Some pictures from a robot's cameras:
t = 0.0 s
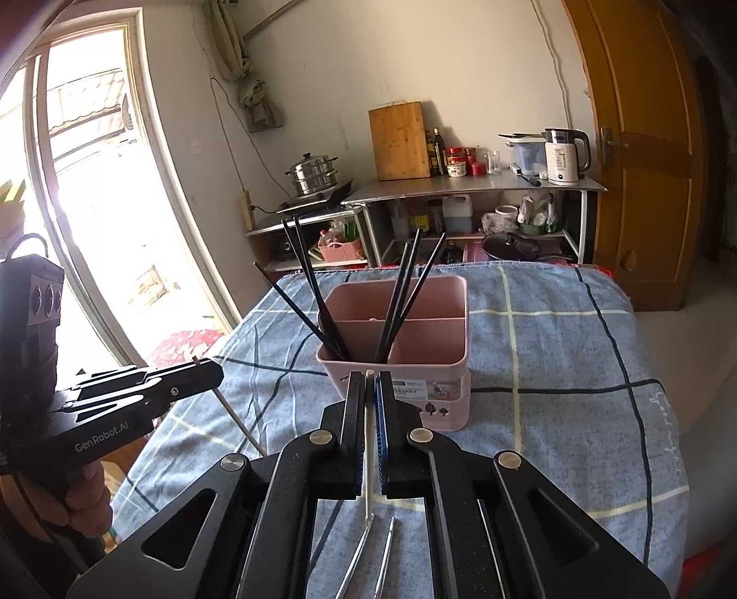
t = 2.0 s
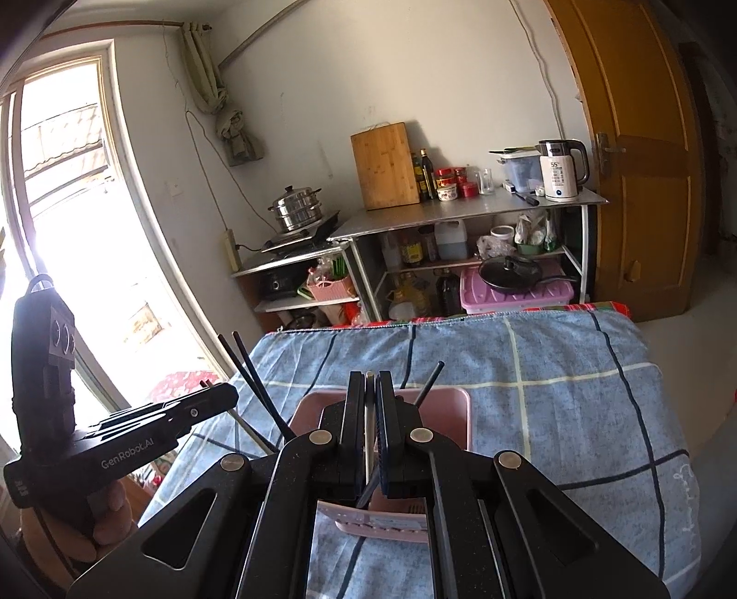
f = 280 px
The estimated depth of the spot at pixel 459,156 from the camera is 124.2 centimeters.
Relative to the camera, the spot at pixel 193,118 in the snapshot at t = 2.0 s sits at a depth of 110.4 centimeters.
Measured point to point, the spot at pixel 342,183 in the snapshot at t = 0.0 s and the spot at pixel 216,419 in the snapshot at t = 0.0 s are 137.6 centimeters apart.
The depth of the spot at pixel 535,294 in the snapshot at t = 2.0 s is 107.4 centimeters.
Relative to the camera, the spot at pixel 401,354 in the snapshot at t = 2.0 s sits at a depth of 46.2 centimeters.
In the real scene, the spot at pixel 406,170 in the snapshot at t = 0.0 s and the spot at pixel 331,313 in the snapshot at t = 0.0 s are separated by 137.0 centimeters, point to point.
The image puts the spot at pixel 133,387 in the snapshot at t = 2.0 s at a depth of 215.6 centimeters.
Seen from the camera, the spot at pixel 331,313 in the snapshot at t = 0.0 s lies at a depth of 30.9 centimeters.
